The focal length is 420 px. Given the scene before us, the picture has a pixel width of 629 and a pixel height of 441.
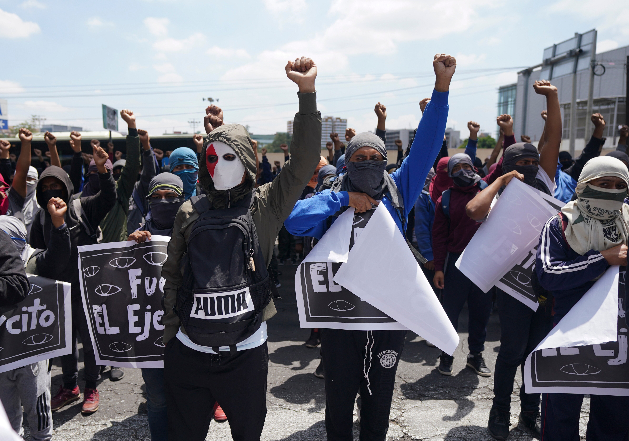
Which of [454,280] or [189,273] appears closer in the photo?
[189,273]

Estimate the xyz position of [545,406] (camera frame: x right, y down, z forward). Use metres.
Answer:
(1.43, 1.15, 2.63)

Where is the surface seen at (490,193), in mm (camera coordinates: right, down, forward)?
(1290, -200, 3107)

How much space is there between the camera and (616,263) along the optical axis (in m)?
2.28

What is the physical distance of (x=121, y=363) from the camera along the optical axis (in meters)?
2.97

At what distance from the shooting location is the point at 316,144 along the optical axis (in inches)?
82.8

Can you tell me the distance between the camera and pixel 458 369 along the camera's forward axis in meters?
4.34

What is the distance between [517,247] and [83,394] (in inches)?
154

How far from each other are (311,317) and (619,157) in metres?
3.76

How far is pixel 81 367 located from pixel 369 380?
342 cm

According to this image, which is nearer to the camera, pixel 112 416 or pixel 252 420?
pixel 252 420

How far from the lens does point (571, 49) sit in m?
25.0

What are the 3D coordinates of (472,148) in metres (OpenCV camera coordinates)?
(2.13, -0.97, 5.71)

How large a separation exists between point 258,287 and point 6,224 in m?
1.90

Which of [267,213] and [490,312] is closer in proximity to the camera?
[267,213]

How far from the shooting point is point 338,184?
2768 mm

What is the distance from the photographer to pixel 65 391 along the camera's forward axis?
146 inches

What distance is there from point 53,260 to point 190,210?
148 centimetres

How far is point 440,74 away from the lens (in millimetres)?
2400

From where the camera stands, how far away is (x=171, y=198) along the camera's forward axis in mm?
3143

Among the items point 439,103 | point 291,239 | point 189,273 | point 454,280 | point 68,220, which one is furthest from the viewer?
point 291,239

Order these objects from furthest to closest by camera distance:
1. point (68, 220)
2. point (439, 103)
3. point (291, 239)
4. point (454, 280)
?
point (291, 239) → point (454, 280) → point (68, 220) → point (439, 103)

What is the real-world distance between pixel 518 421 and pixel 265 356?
2367mm
